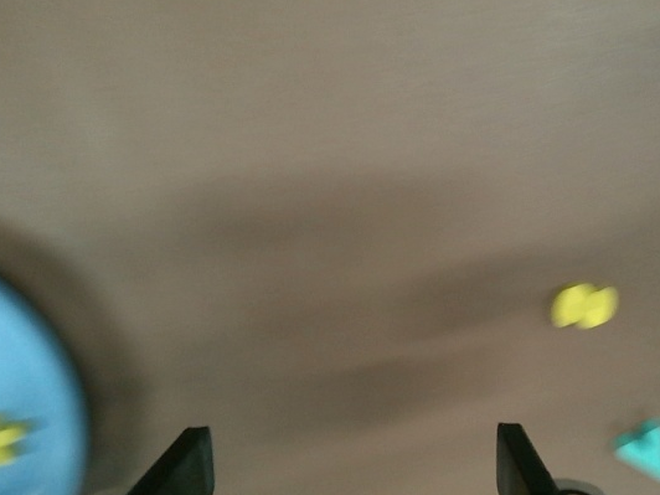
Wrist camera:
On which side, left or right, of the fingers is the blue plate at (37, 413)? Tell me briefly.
The blue plate at (37, 413)? left.
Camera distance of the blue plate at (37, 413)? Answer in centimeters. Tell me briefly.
Close to 24.2 centimeters.
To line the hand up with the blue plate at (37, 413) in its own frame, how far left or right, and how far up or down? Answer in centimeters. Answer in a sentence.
Move the gripper 16.7 centimeters to the left and 2.6 centimeters down.
